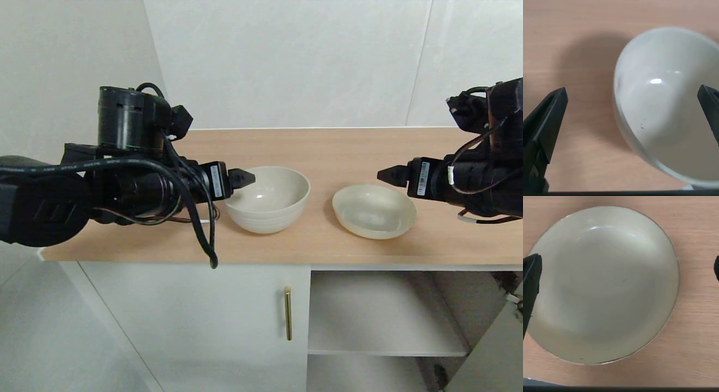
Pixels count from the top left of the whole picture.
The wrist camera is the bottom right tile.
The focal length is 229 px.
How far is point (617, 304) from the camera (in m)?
0.215
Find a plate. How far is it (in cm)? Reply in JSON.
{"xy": [603, 282], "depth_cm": 22.8}
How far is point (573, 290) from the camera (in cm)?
23.0
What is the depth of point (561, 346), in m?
0.196
